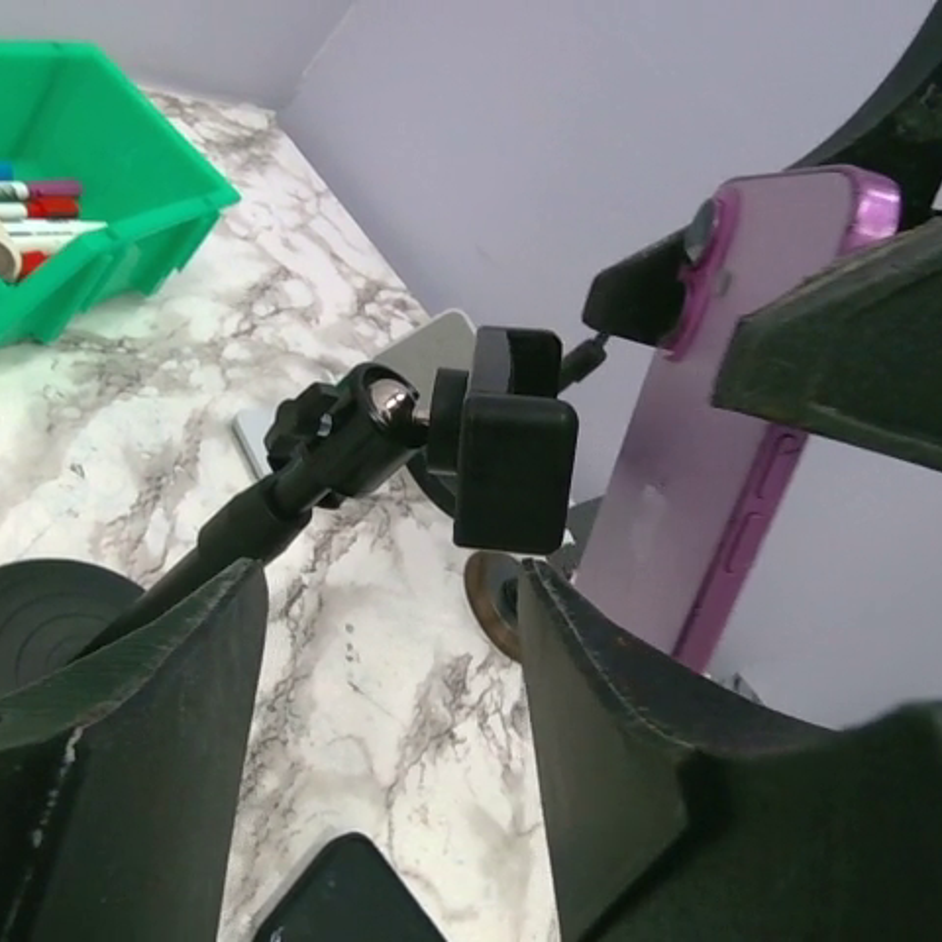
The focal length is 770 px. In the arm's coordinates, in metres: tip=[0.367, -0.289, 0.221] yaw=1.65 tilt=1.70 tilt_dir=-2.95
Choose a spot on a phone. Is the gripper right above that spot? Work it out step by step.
Phone: pixel (701, 471)
Where the gripper would land: (391, 578)
Error right in the image ≈ 0.032 m
Error up in the image ≈ 0.010 m
Image right, in the arm's axes = (cos(yaw), sin(yaw)) = (cos(1.65), sin(1.65)) = (-0.079, 0.997)
Image up, in the arm's axes = (-sin(yaw), cos(yaw)) = (-0.997, -0.079)
Move = error right × image right + error up × image up = 0.032 × (-0.079, 0.997) + 0.010 × (-0.997, -0.079) = (-0.012, 0.031) m
Target = tip + move = (0.367, -0.289) + (-0.012, 0.031) = (0.355, -0.258) m
Distance to move = √((-0.012)² + 0.031²) = 0.033 m
Lined up (within 0.02 m)? 0.033 ≥ 0.02, so no
